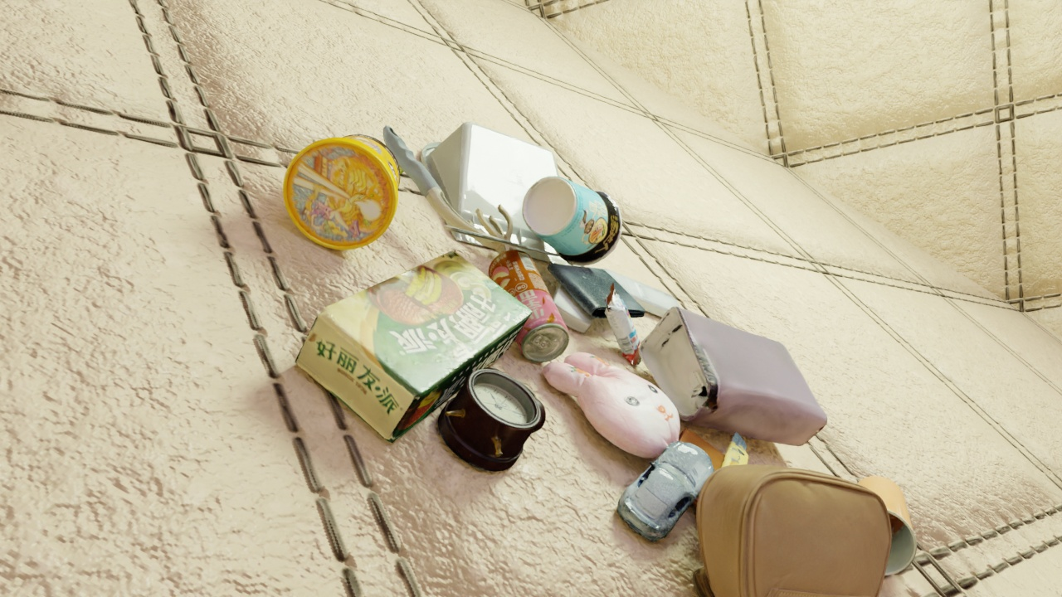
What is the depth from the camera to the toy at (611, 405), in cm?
81.8
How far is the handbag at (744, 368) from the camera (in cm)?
93.3
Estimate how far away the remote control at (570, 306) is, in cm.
99.9
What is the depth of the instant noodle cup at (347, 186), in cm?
84.4
